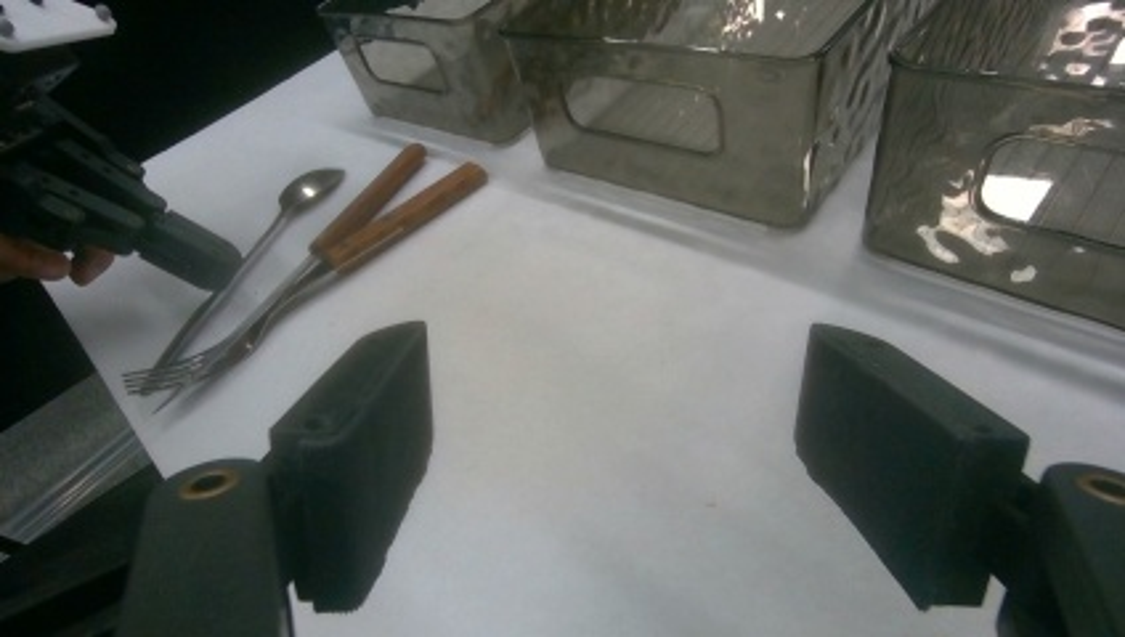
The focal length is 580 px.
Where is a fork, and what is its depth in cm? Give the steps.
Position in the image: (340, 258)
Opposite edges: (142, 393), (485, 176)
Span in the image = sqrt((485 - 142)^2 + (393 - 176)^2) = 406 px
Actual span: about 20.1 cm
Distance = focal length * actual span / span in the image = 580 * 20.1 / 406 = 28.7 cm
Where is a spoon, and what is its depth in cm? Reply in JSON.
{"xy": [317, 181], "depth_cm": 37.0}
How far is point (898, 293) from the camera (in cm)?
21.2
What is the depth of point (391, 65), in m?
0.36
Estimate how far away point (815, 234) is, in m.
0.24
